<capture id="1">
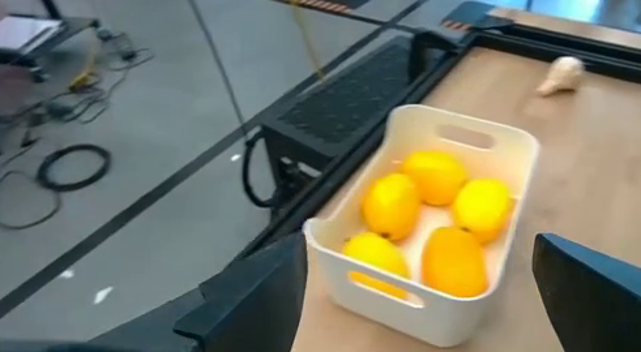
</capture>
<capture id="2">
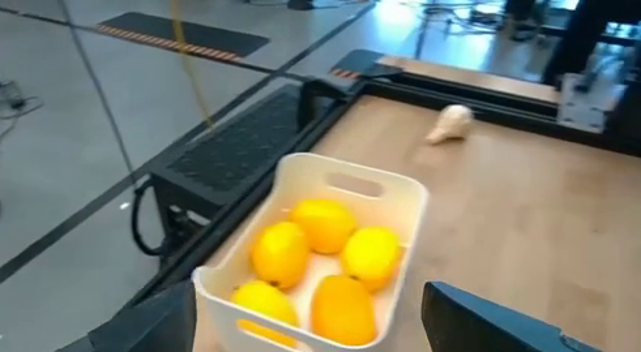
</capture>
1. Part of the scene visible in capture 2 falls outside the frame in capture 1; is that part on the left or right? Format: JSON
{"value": "right"}
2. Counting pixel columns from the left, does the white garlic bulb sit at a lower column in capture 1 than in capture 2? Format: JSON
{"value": "no"}
